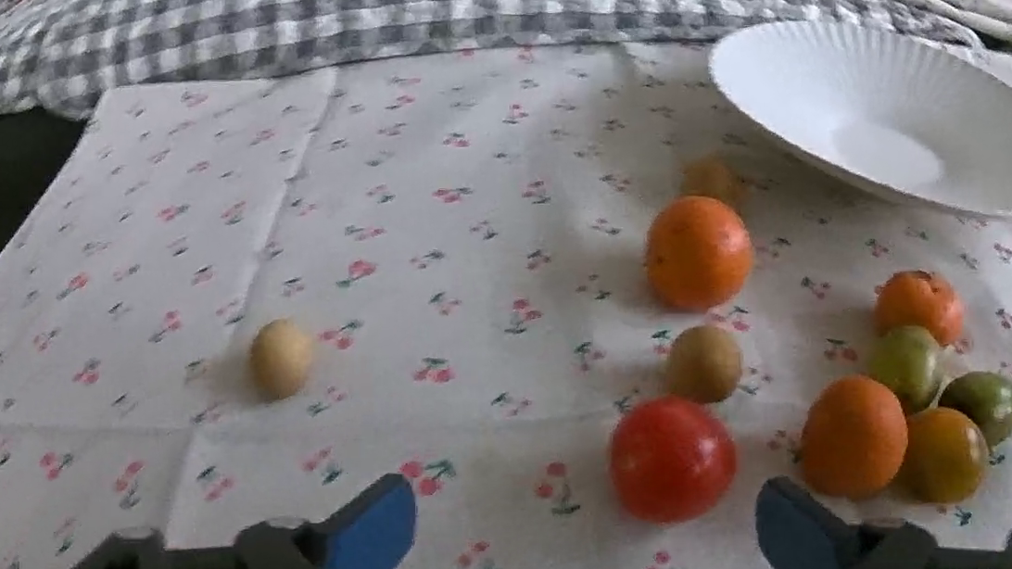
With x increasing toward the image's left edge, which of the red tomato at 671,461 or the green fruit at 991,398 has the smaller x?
the green fruit
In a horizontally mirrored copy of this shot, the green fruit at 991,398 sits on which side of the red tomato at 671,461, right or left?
left
